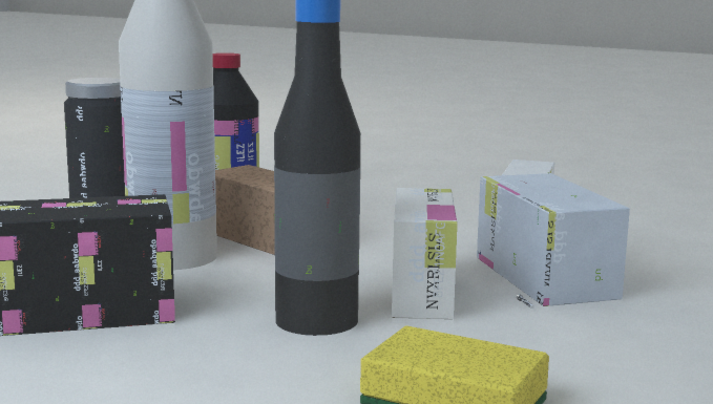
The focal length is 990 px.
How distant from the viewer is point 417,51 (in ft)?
9.570

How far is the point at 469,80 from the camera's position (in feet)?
7.298

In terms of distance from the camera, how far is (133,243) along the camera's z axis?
2.255 ft

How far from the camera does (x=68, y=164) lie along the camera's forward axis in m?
0.936

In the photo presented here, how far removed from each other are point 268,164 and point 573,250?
597mm

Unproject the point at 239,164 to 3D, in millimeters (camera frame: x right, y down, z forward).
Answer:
(-120, -39, 1022)

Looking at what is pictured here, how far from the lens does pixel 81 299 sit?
0.687 m

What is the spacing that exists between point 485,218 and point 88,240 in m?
0.340

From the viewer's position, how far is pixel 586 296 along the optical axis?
0.759m

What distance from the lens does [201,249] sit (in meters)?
0.838

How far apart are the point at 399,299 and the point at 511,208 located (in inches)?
5.45

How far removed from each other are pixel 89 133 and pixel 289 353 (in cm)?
36.6

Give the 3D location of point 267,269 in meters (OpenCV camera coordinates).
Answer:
(-0.075, 0.057, 0.835)

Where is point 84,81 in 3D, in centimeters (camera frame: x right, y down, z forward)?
(-25.3, -11.2, 92.7)

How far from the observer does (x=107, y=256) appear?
68.5cm

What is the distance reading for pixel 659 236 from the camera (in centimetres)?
95.2

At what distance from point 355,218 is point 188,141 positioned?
0.195 metres
